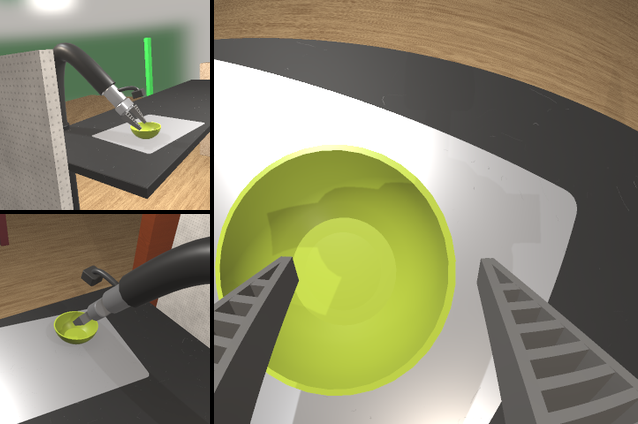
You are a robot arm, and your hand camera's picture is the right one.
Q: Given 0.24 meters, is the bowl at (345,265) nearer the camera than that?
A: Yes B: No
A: A
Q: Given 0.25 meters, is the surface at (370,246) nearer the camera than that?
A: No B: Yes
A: B
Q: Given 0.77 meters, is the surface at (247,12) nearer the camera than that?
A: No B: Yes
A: A
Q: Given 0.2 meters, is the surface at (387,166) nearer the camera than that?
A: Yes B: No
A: A
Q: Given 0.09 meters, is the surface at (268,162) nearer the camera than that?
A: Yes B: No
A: B
